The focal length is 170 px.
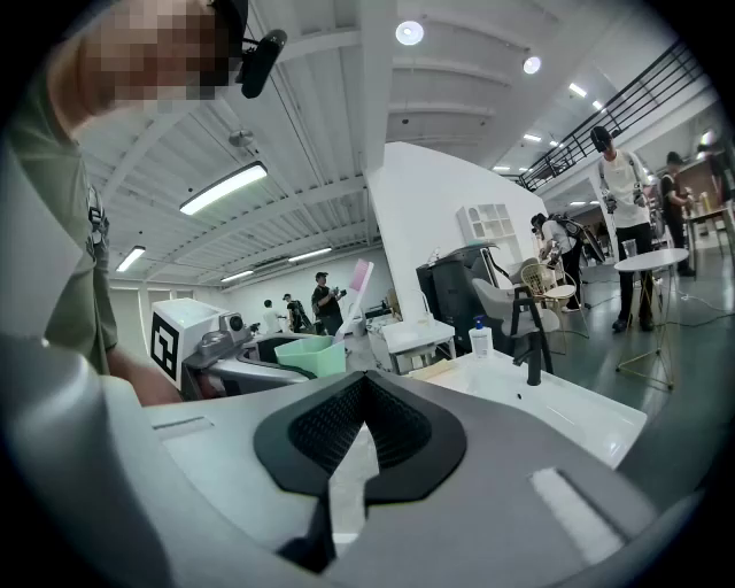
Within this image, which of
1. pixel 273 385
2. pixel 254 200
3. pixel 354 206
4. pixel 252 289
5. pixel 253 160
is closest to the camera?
pixel 273 385

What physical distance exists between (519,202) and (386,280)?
3.650 metres

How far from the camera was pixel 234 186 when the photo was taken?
4.402ft

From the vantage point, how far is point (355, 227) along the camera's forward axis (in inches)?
160.65

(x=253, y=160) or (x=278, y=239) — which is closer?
(x=253, y=160)

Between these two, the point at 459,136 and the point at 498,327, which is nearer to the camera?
the point at 498,327

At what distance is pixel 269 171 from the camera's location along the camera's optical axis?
166.6 centimetres

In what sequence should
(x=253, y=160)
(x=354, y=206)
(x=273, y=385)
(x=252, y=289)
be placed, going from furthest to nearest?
1. (x=252, y=289)
2. (x=354, y=206)
3. (x=253, y=160)
4. (x=273, y=385)

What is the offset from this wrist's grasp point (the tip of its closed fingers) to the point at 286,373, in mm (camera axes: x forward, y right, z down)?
(8, -53, 10)

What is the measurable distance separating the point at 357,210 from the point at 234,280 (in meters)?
3.997

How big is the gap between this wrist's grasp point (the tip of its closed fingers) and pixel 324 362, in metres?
0.039

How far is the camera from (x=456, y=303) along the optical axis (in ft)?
4.856

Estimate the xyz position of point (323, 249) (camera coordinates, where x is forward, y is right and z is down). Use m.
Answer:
(4.309, -1.139, -0.985)

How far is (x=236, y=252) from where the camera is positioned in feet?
11.504

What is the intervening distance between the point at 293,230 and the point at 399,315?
2850mm

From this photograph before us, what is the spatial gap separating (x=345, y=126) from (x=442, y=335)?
2.189m

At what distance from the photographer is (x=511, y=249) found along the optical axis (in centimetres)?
255.4

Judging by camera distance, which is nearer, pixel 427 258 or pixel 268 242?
pixel 427 258

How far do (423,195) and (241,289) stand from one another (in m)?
5.136

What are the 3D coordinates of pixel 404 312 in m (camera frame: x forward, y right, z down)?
(1.897, 0.409, 0.273)

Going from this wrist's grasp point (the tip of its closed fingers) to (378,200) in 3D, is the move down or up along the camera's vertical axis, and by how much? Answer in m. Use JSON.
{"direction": "up", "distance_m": 1.087}

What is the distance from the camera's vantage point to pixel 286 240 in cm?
388.5

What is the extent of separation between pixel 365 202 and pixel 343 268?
1.902m

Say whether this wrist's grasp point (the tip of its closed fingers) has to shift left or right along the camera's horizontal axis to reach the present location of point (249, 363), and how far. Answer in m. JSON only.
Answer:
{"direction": "left", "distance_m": 0.094}

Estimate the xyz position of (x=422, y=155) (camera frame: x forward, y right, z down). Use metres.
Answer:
(2.790, 1.036, -2.548)

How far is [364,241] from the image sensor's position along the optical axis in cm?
460.7

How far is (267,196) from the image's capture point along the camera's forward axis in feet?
7.151
